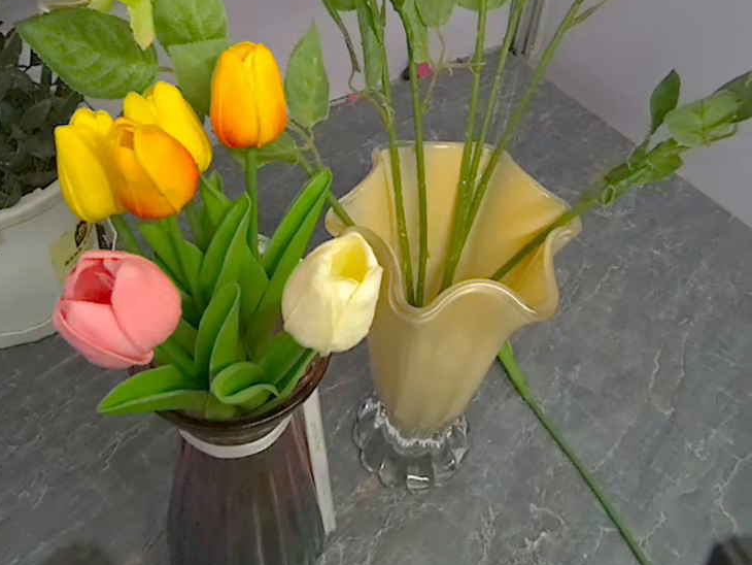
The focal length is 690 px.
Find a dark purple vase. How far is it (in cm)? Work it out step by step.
Pixel: (248, 535)
Endpoints: (170, 494), (315, 486)
Size in the image = √((315 − 170)² + (494 − 486)²) = 145 px
True size ≈ 8.2 cm
Distance from the camera = focal length × true size ÷ size in the image = 690 × 8.2 ÷ 145 = 39.0 cm
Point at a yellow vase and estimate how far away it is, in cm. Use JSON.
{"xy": [434, 346], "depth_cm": 40.5}
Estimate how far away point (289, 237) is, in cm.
35.7
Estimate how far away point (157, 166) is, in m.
0.272
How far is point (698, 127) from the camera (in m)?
0.341
